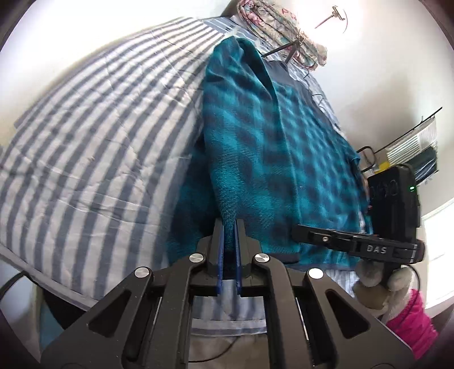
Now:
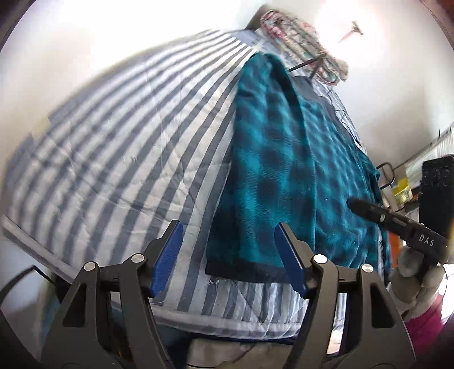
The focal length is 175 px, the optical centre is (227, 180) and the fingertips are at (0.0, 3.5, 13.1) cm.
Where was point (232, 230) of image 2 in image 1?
[193, 227]
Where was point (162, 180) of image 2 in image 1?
[118, 179]
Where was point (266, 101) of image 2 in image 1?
[236, 85]
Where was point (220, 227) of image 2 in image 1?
[180, 224]
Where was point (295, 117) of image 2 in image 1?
[268, 102]
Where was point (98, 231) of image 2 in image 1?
[61, 237]
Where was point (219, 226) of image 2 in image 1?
[179, 223]
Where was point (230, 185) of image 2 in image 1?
[191, 178]
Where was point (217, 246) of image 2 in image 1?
[179, 245]
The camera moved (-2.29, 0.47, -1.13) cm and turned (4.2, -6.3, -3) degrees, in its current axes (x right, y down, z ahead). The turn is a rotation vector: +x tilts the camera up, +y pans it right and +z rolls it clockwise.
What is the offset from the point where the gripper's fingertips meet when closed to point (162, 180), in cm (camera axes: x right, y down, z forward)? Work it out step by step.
Same point in image 1: (118, 179)
Lens distortion: too large to triangulate
Depth ≈ 16.3 cm
Right of the camera ≈ -6.3 cm
Down from the camera ≈ 0.0 cm
Offset = (right, down, depth) - fingertips = (-6.3, 0.0, 16.3) - (0.0, 3.5, 13.1) = (-6.3, -3.5, 3.2) cm
Would the fingertips close on that exact spot? no
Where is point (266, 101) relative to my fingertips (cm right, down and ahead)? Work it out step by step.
Same point in image 1: (236, 85)
Lens distortion: too large to triangulate
Depth ≈ 28.9 cm
Right of the camera ≈ 7.0 cm
Down from the camera ≈ -14.4 cm
Offset = (right, down, depth) - fingertips = (7.0, -14.4, 28.9) - (0.0, 3.5, 13.1) = (7.0, -17.9, 15.8) cm
Would the fingertips close on that exact spot? no
